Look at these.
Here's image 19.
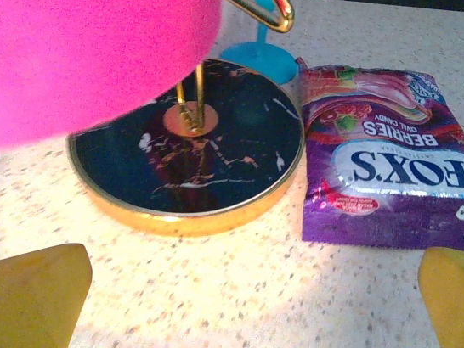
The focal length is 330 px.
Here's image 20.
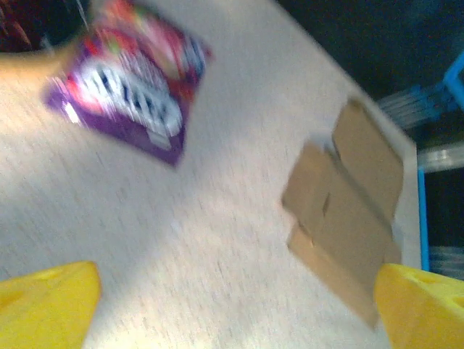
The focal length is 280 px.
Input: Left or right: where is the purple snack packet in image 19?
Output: right
